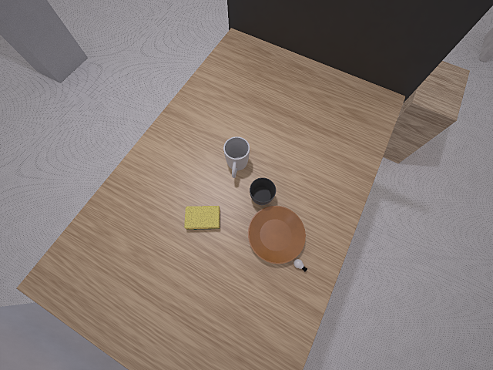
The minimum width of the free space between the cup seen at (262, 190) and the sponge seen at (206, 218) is 9.5 centimeters.
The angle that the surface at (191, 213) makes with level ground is 0 deg.
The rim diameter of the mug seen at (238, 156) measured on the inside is 6.8 centimeters.
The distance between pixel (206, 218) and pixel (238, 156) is 22.7 centimeters.
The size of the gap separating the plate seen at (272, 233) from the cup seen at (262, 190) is 0.7 centimeters.
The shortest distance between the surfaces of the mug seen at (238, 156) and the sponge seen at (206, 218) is 9.2 centimeters.
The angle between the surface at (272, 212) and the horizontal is 35 deg.
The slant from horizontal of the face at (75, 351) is 90 deg.
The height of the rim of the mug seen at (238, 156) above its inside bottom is 8.3 centimeters.
